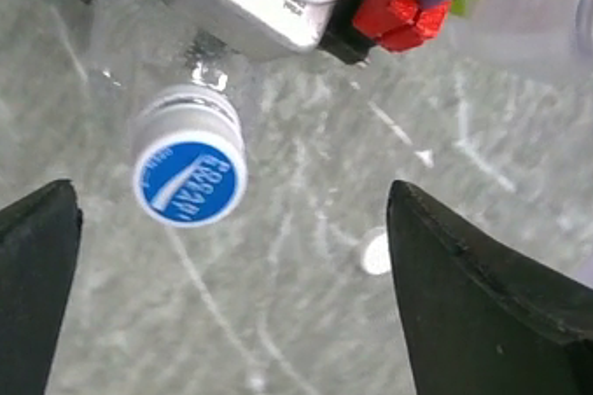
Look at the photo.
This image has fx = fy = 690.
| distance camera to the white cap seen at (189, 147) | 170 mm. |
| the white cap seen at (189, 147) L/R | Left. |
